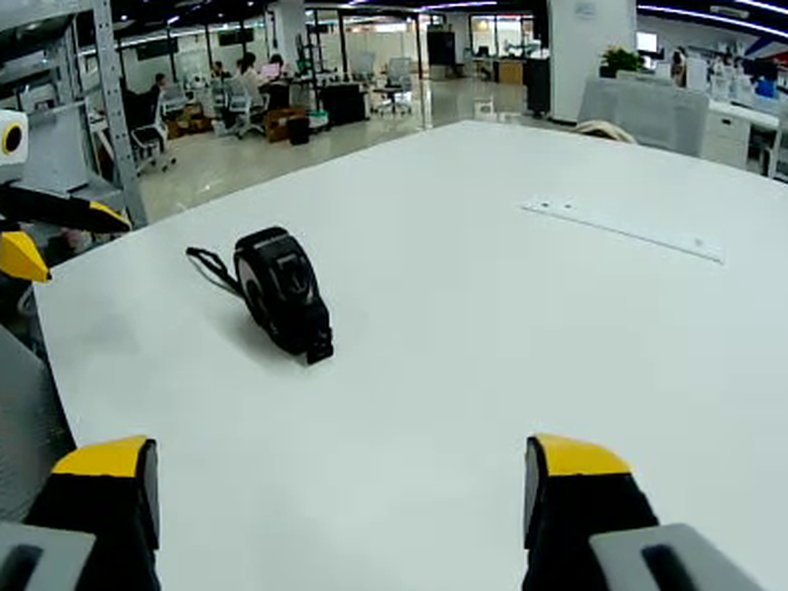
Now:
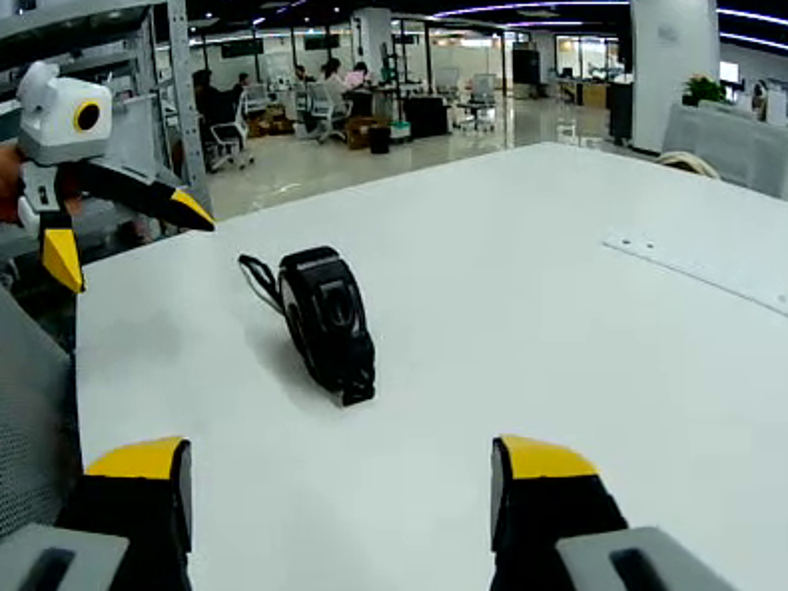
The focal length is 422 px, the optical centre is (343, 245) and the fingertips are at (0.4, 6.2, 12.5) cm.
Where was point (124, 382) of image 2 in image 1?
[98, 373]
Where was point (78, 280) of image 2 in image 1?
[44, 270]
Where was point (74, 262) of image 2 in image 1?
[38, 257]
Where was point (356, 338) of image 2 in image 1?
[310, 304]
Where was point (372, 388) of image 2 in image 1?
[330, 346]
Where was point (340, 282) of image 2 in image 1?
[293, 255]
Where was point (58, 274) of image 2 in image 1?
[20, 271]
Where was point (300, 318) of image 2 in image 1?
[259, 291]
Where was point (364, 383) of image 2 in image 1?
[324, 343]
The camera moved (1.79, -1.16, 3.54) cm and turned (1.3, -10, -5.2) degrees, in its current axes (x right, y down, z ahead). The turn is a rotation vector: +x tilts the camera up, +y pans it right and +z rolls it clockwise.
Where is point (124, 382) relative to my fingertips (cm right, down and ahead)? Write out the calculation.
In image 1: (98, 373)
Lens distortion: too large to triangulate
Depth by eye ≈ 30.2 cm
Right of the camera ≈ -18.1 cm
Down from the camera ≈ 11.3 cm
From the fingertips = (right, down, depth) − fingertips = (-18.1, 11.3, 30.2) − (0.4, 6.2, 12.5) = (-18.5, 5.1, 17.7) cm
Between the fingers? no
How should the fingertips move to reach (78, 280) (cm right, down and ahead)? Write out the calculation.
In image 1: (44, 270)
Lens distortion: too large to triangulate
Depth by eye ≈ 22.9 cm
Right of the camera ≈ -16.8 cm
Down from the camera ≈ 2.2 cm
From the fingertips = (right, down, depth) − fingertips = (-16.8, 2.2, 22.9) − (0.4, 6.2, 12.5) = (-17.2, -4.0, 10.4) cm
Between the fingers? no
